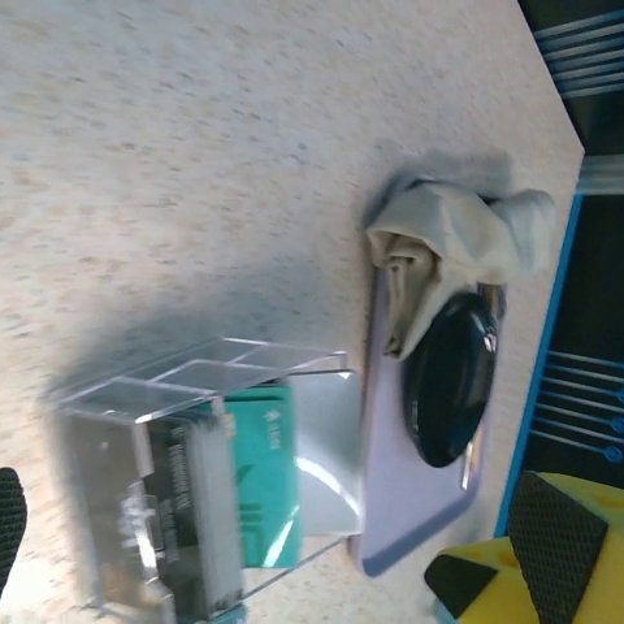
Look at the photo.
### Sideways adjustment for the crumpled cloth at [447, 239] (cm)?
Right: 11.4 cm.

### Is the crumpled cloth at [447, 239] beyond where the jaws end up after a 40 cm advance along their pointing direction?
No.

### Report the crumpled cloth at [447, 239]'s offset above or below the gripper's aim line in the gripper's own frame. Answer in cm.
Down: 3.2 cm.

